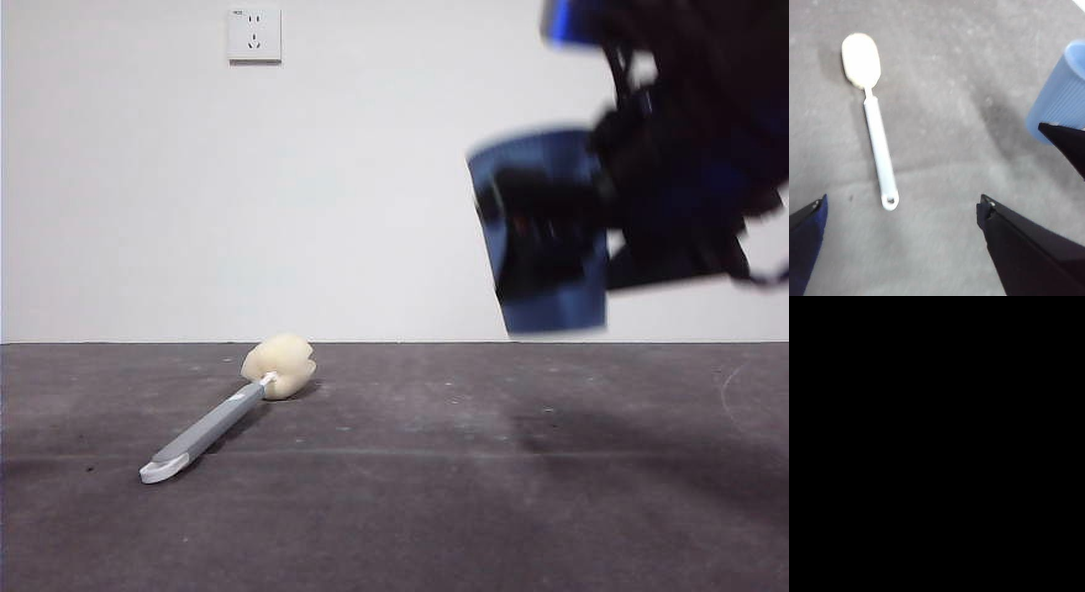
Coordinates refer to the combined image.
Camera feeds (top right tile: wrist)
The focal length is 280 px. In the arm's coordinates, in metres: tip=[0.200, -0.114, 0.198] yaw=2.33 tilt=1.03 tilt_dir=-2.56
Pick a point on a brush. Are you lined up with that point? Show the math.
Brush: pixel (877, 142)
Where the gripper would land if it went straight down: (847, 287)
Offset right in the picture ≈ 0.015 m
Offset up in the picture ≈ 0.170 m
Picture right, in the arm's axes = (cos(yaw), sin(yaw)) = (cos(2.33), sin(2.33)) = (-0.688, 0.725)
Picture up, in the arm's axes = (-sin(yaw), cos(yaw)) = (-0.725, -0.688)
Move = offset right * picture right + offset up * picture up = 0.015 * (-0.688, 0.725) + 0.170 * (-0.725, -0.688) = (-0.134, -0.106) m
New position = tip + move = (0.200, -0.114) + (-0.134, -0.106) = (0.066, -0.220) m
Length of the move = sqrt((-0.134)^2 + (-0.106)^2) = 0.171 m
Lined up (within 0.02 m)? 0.171 >= 0.02, so no
